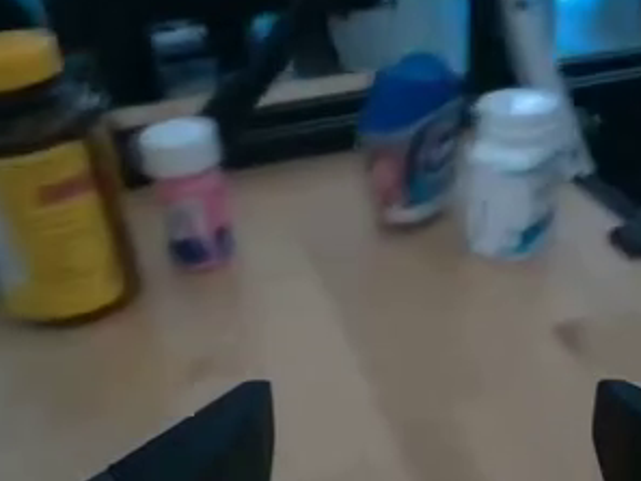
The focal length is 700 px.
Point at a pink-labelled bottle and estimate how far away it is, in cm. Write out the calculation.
Location: (178, 145)
Opposite edges: (174, 119), (204, 269)
Size in the image = √((204 - 174)² + (269 - 119)²) = 153 px
Actual size ≈ 8.3 cm
Depth = focal length · actual size / size in the image = 700 · 8.3 / 153 = 38.0 cm
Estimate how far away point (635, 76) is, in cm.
57.5
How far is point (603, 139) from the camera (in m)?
0.589
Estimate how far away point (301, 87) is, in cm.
60.4
